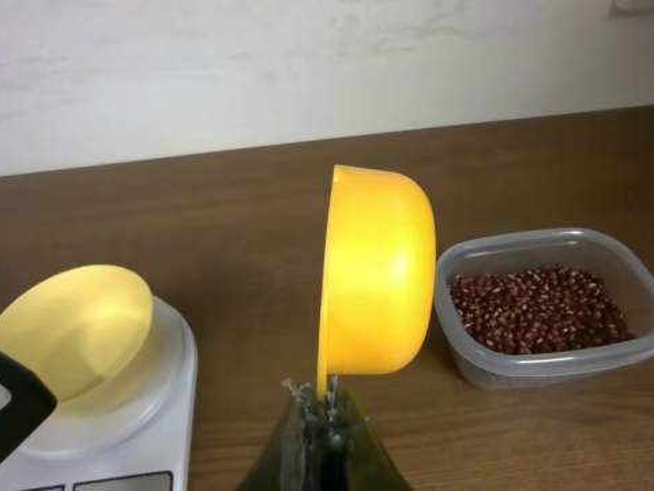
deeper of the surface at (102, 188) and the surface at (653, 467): The surface at (102, 188).
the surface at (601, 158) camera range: 0.554 metres.
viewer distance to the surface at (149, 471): 0.304 metres.
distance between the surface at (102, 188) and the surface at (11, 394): 0.442 metres.
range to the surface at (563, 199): 0.504 metres.
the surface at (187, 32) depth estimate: 0.501 metres.
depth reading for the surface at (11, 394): 0.185 metres.
